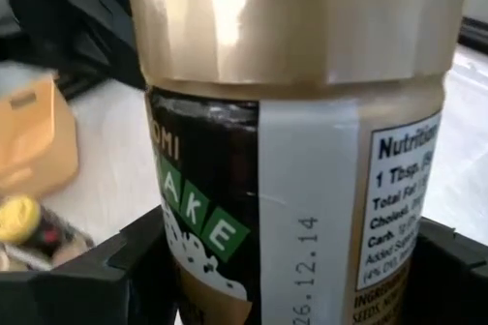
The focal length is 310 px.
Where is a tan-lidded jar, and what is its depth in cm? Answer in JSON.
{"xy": [296, 64], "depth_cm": 4.8}
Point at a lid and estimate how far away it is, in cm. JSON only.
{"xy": [15, 219], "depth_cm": 31.4}
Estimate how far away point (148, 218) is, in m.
0.082
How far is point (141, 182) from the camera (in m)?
0.455
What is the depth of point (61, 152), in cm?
46.1
